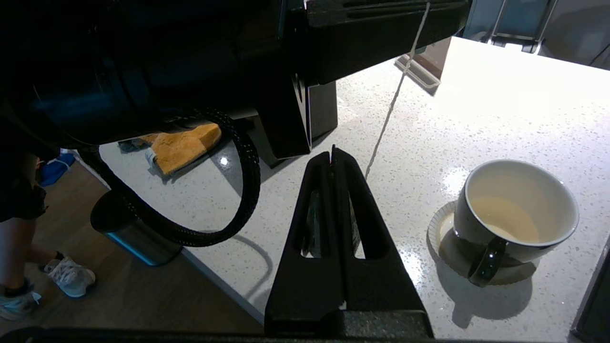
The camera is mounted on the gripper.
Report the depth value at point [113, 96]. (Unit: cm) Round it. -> 13 centimeters
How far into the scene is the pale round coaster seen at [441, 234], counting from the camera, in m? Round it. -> 0.36 meters
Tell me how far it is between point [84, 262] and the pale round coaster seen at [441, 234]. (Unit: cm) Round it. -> 161 centimeters
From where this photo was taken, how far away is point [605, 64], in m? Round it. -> 1.31 meters
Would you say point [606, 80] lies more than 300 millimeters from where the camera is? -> yes
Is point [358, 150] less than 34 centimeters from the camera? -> no
